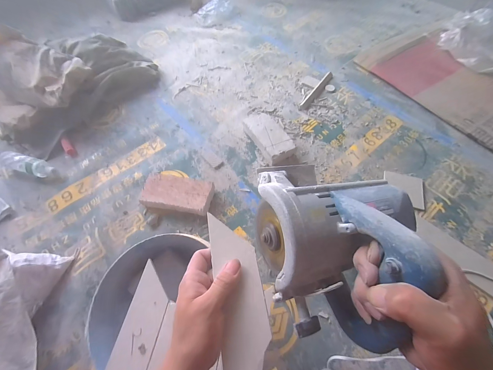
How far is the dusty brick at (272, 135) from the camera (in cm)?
81.8
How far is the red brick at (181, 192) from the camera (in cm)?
70.8
